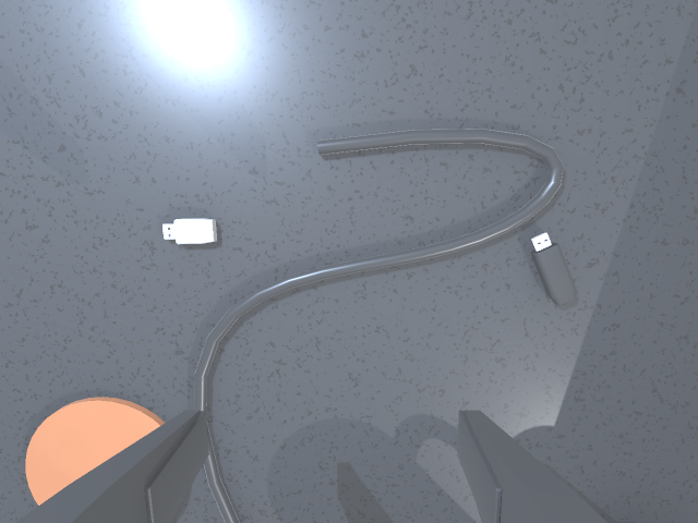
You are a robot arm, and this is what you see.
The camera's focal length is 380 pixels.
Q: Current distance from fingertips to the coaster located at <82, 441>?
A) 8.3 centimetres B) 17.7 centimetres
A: B
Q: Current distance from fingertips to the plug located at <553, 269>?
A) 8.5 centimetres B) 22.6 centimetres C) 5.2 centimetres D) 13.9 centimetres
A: D
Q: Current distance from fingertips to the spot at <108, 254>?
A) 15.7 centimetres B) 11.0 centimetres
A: A
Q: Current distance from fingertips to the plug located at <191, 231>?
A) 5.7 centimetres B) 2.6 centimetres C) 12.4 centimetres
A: C
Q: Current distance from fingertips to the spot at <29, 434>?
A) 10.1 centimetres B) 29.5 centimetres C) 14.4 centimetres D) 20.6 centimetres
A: D
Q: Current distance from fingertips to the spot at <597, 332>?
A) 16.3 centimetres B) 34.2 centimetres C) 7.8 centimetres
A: A
